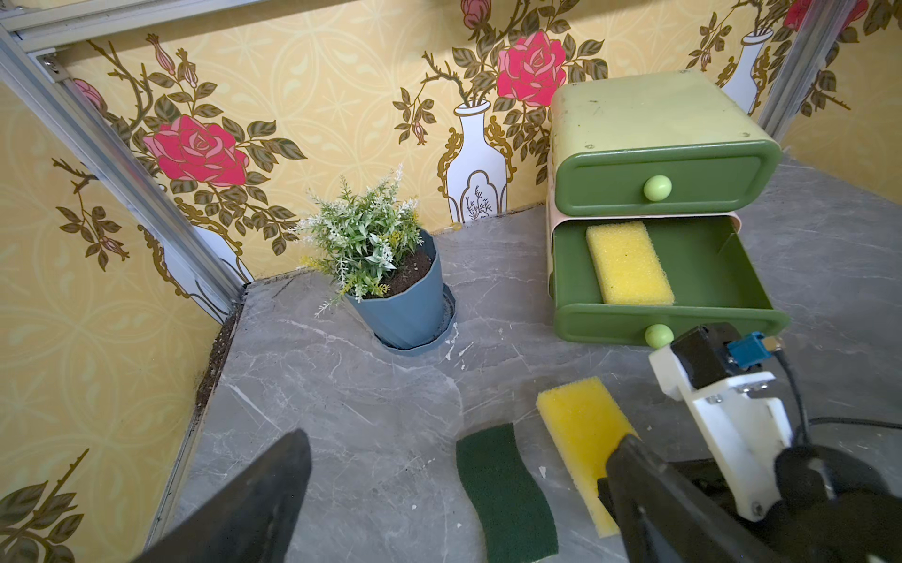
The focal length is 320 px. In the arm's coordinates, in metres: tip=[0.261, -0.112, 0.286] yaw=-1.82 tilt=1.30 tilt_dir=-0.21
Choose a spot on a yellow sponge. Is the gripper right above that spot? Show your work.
Yellow sponge: pixel (629, 264)
Spot straight below the gripper: below the picture
Gap right in the picture ≈ 0.166 m
Gap up in the picture ≈ 0.212 m
Picture right, in the arm's axes = (cos(yaw), sin(yaw)) = (cos(-1.82), sin(-1.82)) = (-0.247, -0.969)
Picture up, in the arm's axes = (-sin(yaw), cos(yaw)) = (0.969, -0.247)
Move = gap right · picture right + gap up · picture up = 0.166 · (-0.247, -0.969) + 0.212 · (0.969, -0.247) = (0.164, -0.213) m
Target = tip + move = (0.261, -0.112) + (0.164, -0.213) = (0.425, -0.325) m
Distance to move = √(0.164² + (-0.213)²) = 0.269 m
Lined up (within 0.02 m)? 0.269 ≥ 0.02, so no
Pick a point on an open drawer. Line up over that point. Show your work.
Open drawer: pixel (708, 264)
Spot straight below the gripper: below the picture
Gap right in the picture ≈ 0.255 m
Gap up in the picture ≈ 0.221 m
Picture right, in the arm's axes = (cos(yaw), sin(yaw)) = (cos(-1.82), sin(-1.82)) = (-0.247, -0.969)
Picture up, in the arm's axes = (-sin(yaw), cos(yaw)) = (0.969, -0.247)
Move = gap right · picture right + gap up · picture up = 0.255 · (-0.247, -0.969) + 0.221 · (0.969, -0.247) = (0.151, -0.302) m
Target = tip + move = (0.261, -0.112) + (0.151, -0.302) = (0.412, -0.414) m
Distance to move = √(0.151² + (-0.302)²) = 0.338 m
Lined up before moving (within 0.02 m)? 0.338 ≥ 0.02, so no
